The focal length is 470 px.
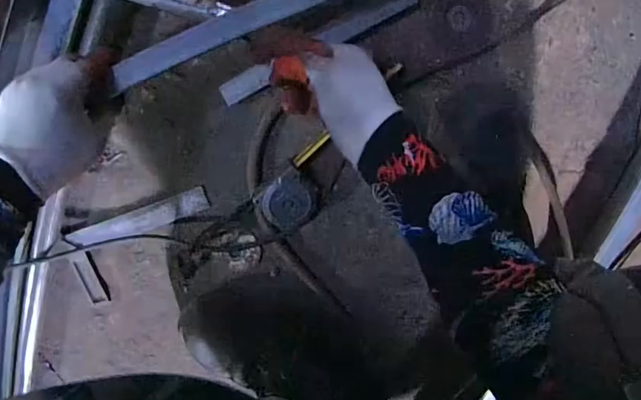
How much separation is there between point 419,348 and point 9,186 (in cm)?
52.4

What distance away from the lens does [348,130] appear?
15.16 inches

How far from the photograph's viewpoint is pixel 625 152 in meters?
0.558

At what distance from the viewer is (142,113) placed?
50.9cm

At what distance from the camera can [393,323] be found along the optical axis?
594 millimetres

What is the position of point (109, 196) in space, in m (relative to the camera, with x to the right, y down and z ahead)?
(-0.253, -0.003, 0.530)

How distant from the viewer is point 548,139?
55.4 centimetres

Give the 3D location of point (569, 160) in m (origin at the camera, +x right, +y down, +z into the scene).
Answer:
(0.335, -0.049, 0.565)

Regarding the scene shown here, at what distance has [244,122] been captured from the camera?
52.5 centimetres

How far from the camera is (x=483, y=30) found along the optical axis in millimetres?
505

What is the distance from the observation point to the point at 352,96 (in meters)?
0.383

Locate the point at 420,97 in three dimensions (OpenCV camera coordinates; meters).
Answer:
(0.112, -0.111, 0.505)

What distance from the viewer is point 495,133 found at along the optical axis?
473 millimetres

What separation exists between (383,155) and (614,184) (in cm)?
40.1
